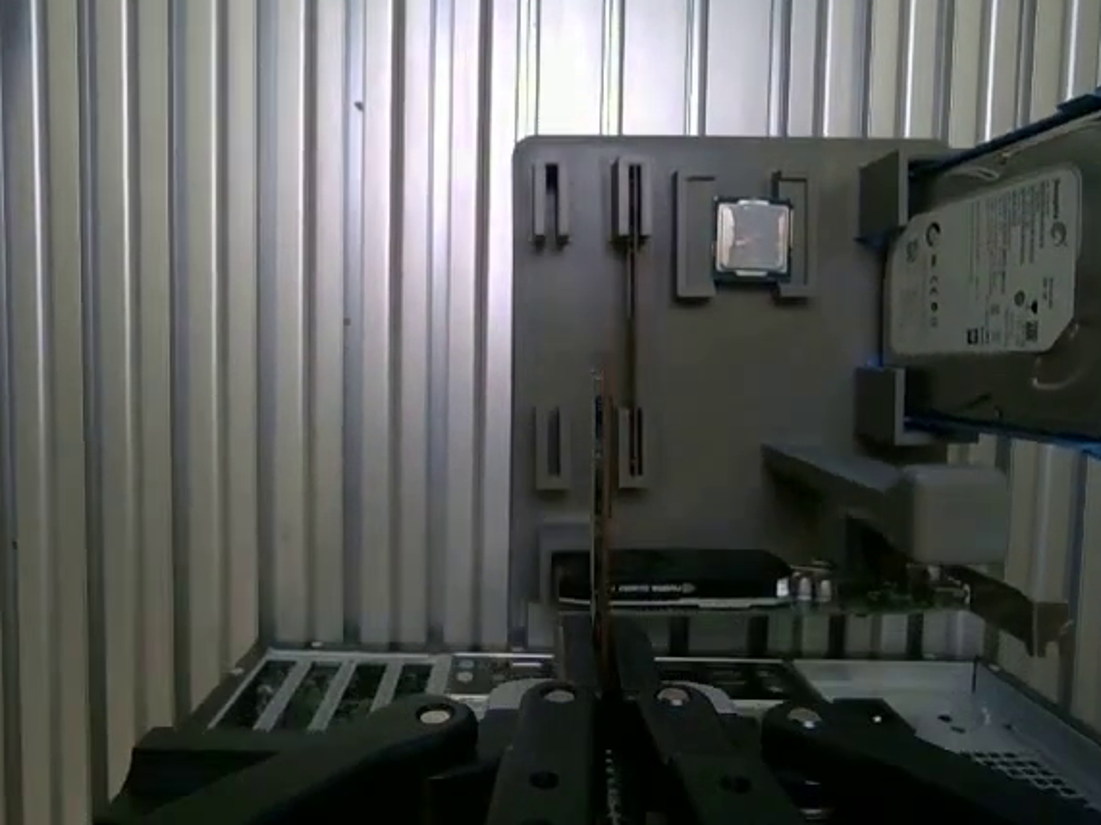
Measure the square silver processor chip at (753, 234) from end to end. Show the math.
Real size ~ 3.5 cm
Endpoints: (753, 199), (753, 278)
Size in pixels = 278 - 199 = 79 px
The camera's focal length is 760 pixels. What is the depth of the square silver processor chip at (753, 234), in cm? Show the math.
Depth = focal length * real size / size in pixels = 760 * 3.5 / 79 = 33.7 cm
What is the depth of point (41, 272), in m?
0.343
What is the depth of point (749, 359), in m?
0.351
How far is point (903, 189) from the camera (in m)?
0.312
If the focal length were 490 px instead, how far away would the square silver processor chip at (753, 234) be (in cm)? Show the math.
Depth = focal length * real size / size in pixels = 490 * 3.5 / 79 = 21.7 cm
